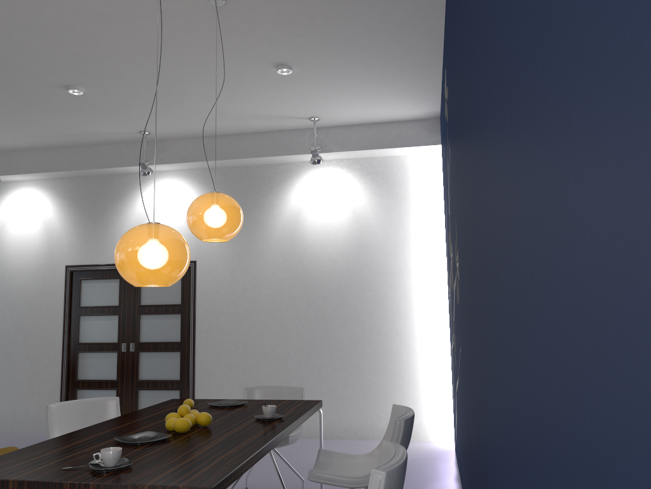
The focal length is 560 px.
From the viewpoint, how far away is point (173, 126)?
631 cm

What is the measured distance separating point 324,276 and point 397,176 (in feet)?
4.68

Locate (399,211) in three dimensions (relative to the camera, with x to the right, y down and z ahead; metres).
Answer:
(0.85, -0.38, 6.47)

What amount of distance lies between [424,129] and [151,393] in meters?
4.45

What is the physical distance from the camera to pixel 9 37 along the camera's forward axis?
168 inches

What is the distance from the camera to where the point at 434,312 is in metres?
6.26

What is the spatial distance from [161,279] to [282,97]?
331 centimetres

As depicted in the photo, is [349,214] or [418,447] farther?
[349,214]

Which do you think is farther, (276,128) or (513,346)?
(276,128)

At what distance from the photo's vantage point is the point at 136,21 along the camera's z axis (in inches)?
161

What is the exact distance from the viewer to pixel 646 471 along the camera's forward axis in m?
0.51

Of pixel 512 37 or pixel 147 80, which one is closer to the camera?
pixel 512 37

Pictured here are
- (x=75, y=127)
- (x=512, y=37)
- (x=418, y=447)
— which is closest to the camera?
(x=512, y=37)

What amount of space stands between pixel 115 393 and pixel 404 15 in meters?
5.45

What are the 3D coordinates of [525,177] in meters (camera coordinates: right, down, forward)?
(0.38, -0.13, 1.08)

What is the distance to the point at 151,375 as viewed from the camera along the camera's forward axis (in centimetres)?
681

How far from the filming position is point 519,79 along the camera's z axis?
1.10m

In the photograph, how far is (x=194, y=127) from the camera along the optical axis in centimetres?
637

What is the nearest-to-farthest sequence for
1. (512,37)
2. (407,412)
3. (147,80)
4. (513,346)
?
(512,37), (513,346), (407,412), (147,80)

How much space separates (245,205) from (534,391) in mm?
5961

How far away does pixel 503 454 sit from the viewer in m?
1.60

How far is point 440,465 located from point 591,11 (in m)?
5.12

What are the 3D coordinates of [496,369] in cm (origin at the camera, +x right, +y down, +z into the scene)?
(51, 37, 169)
